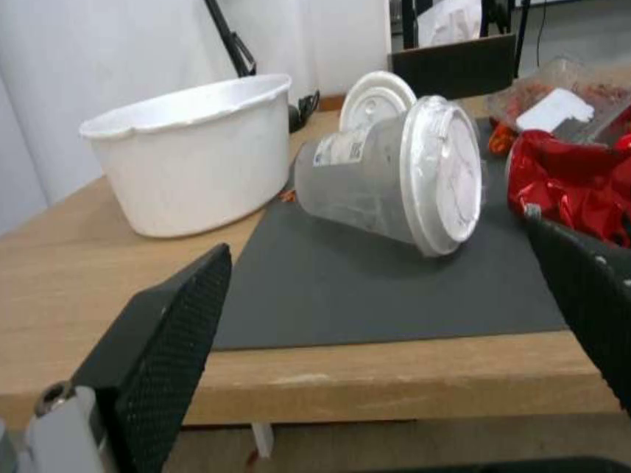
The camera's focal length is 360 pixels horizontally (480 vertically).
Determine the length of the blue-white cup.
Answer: Probably 0.129 meters.
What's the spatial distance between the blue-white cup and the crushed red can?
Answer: Roughly 0.169 meters in a straight line.
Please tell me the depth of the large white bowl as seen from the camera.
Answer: It's roughly 0.320 meters from the lens.
